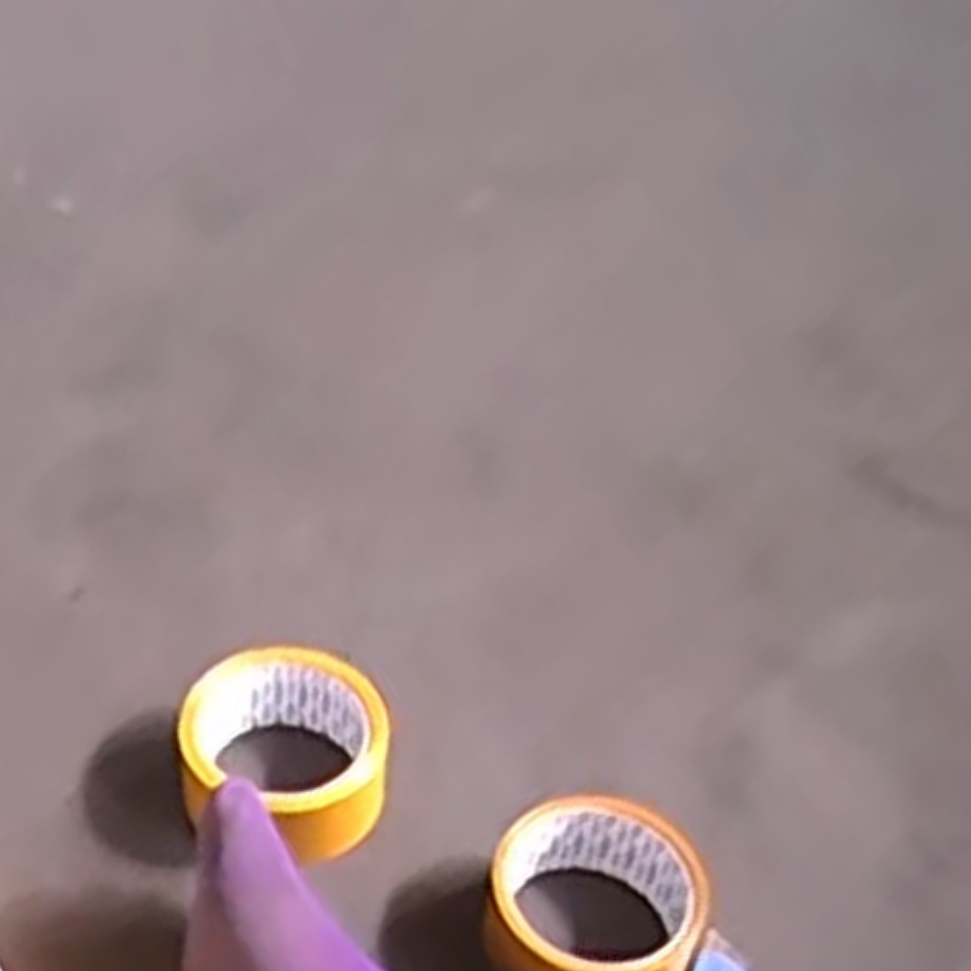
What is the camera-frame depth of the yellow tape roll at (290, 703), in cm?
76.7
